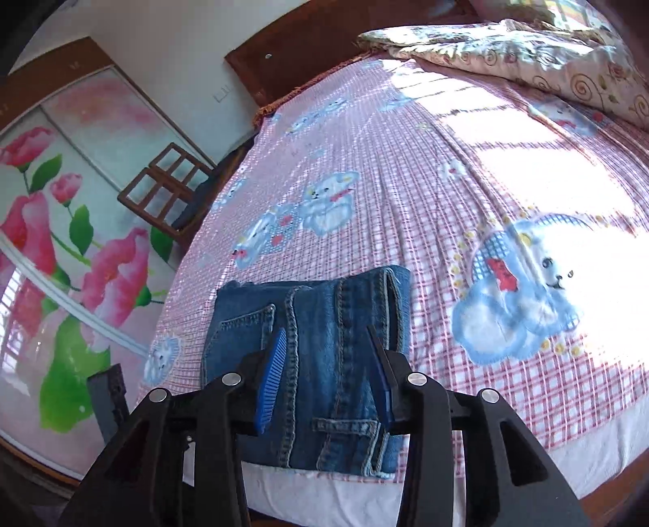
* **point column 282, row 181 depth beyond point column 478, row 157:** 30.7 cm.
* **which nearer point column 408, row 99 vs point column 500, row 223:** Point column 500, row 223.
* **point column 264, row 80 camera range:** 138.0 cm.
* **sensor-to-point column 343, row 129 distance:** 58.0 cm.
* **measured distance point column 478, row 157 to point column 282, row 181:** 45.0 cm.
